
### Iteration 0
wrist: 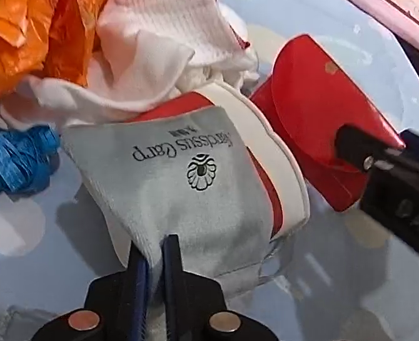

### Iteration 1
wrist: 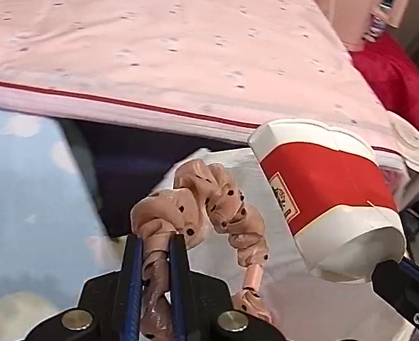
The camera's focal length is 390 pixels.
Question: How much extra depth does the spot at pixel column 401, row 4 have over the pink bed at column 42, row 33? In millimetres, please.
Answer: 251 millimetres

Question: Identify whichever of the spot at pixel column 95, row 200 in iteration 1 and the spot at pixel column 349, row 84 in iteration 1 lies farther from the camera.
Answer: the spot at pixel column 349, row 84 in iteration 1

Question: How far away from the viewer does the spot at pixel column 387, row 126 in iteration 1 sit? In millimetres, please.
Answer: 452 millimetres

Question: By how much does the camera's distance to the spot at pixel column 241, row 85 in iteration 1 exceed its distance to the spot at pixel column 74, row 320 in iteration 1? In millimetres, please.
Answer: 351 millimetres

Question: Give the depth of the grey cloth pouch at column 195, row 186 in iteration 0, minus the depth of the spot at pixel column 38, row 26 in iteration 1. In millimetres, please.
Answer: -286 millimetres

